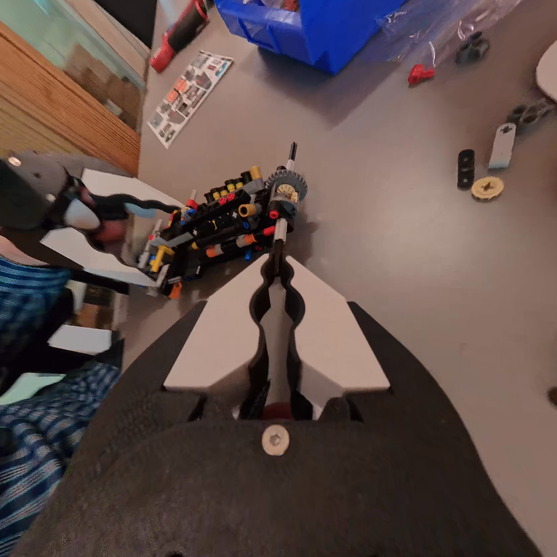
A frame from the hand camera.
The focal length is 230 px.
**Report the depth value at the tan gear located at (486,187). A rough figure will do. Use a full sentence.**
The range from the camera to the tan gear located at (486,187) is 127 mm.

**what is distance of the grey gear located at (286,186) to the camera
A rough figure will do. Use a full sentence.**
Measured from the camera, the grey gear located at (286,186) is 155 mm away.

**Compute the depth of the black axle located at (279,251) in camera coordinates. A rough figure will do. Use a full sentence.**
The black axle located at (279,251) appears at a camera distance of 137 mm.

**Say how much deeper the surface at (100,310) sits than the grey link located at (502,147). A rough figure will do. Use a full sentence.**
The surface at (100,310) is more remote from the camera than the grey link located at (502,147) by 1652 mm.

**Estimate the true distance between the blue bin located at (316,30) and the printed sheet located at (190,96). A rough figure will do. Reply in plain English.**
Straight-line distance, the blue bin located at (316,30) to the printed sheet located at (190,96): 285 mm.

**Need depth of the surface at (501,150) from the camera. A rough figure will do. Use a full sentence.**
The z-distance from the camera to the surface at (501,150) is 123 mm.

